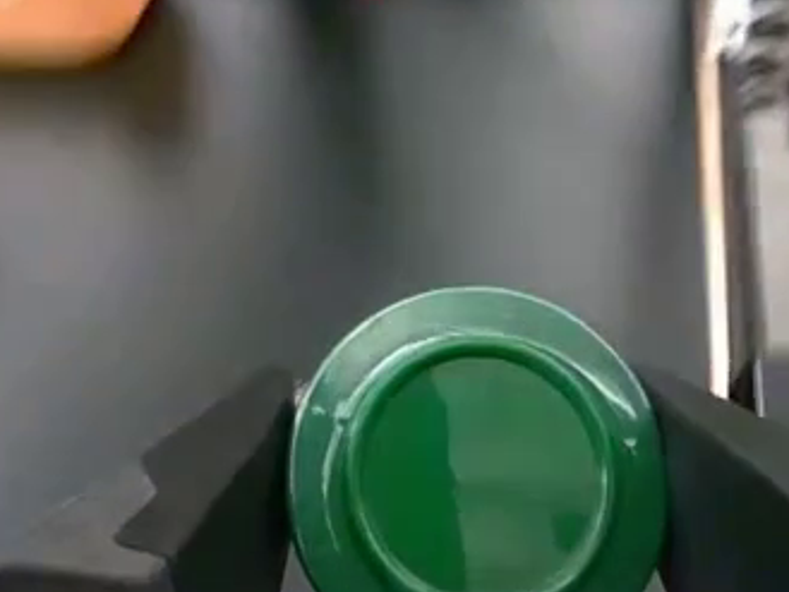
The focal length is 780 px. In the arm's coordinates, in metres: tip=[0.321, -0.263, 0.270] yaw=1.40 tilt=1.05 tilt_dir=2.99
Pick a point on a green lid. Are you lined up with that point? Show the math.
Green lid: pixel (473, 470)
Going straight down, the gripper lands at: (466, 397)
Gap right in the image ~ -0.001 m
Gap up in the image ~ -0.016 m
Image right, in the arm's axes = (cos(yaw), sin(yaw)) = (cos(1.40), sin(1.40)) = (0.170, 0.985)
Image up, in the arm's axes = (-sin(yaw), cos(yaw)) = (-0.985, 0.170)
Move = gap right * image right + gap up * image up = -0.001 * (0.170, 0.985) + (-0.016) * (-0.985, 0.170) = (0.016, -0.004) m
New position = tip + move = (0.321, -0.263) + (0.016, -0.004) = (0.337, -0.267) m
Distance to move = sqrt(0.016**2 + (-0.004)**2) = 0.016 m
Lined up (within 0.02 m)? 0.016 < 0.02, so yes
